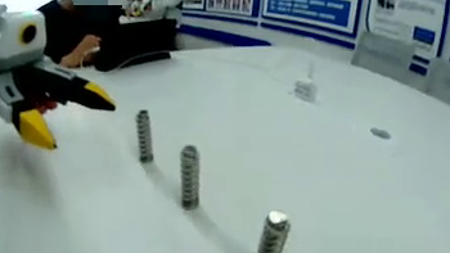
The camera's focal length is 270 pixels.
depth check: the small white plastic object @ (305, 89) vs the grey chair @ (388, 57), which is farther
grey chair
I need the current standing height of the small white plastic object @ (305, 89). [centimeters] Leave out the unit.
3.9
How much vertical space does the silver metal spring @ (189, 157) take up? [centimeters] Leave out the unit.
5.5
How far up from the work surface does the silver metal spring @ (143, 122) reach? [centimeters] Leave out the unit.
5.5
